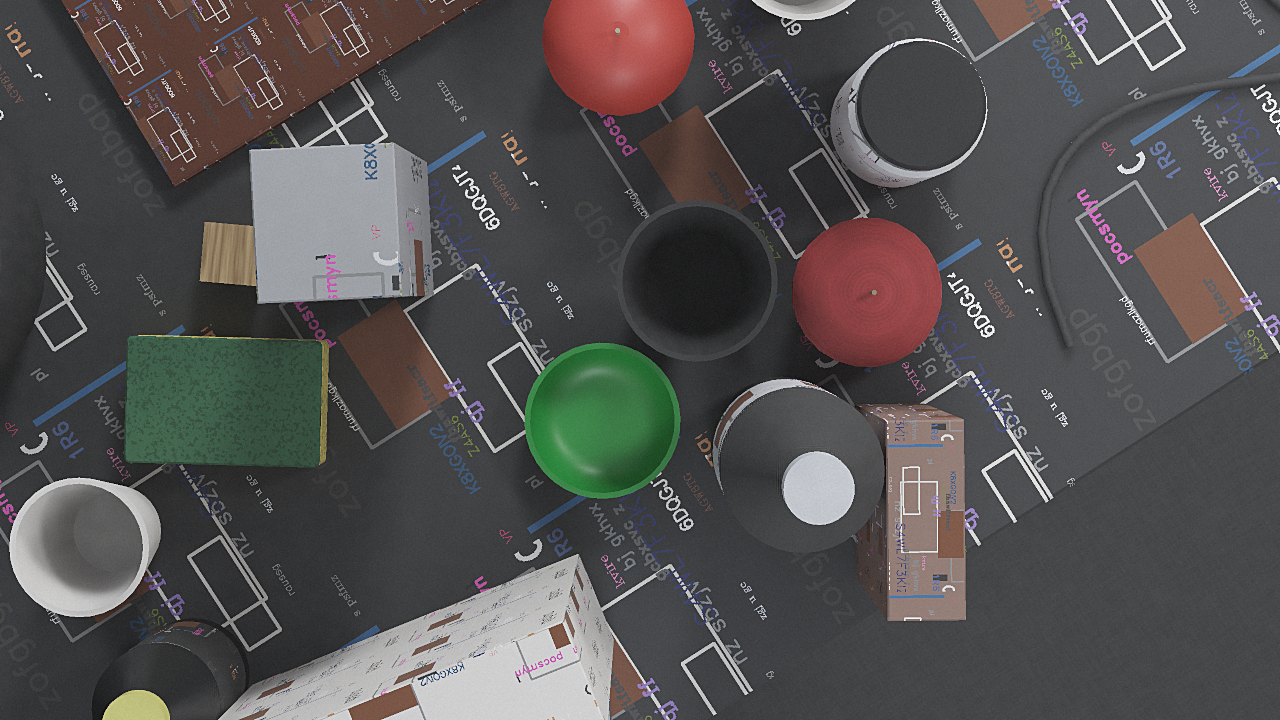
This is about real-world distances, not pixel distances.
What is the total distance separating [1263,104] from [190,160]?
569 mm

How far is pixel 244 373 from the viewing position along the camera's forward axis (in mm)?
1413

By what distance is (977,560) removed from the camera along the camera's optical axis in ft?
7.321

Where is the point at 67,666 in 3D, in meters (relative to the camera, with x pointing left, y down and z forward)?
(0.305, 0.164, 1.452)

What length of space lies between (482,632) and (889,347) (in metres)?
0.279

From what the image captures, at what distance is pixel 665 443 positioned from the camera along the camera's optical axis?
143.4cm

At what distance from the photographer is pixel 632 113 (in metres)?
1.410

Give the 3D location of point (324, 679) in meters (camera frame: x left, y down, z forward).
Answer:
(0.153, 0.155, 1.320)

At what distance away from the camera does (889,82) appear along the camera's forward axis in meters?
1.294

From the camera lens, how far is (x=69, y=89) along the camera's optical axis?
144.4 centimetres

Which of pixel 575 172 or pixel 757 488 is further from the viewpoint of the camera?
pixel 575 172

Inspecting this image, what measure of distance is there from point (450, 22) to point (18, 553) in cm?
35.6

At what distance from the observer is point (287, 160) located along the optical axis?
1249 mm

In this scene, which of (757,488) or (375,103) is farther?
(375,103)

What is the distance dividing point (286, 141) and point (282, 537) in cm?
21.1

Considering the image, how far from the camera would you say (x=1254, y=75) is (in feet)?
4.723
